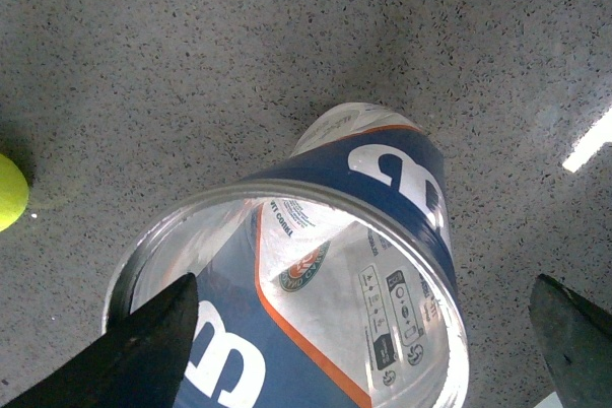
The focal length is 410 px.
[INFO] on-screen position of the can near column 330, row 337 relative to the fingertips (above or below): below
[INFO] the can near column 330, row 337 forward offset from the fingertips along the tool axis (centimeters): 2.2
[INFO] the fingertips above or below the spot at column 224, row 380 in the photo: above
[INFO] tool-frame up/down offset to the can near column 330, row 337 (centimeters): down by 4.1
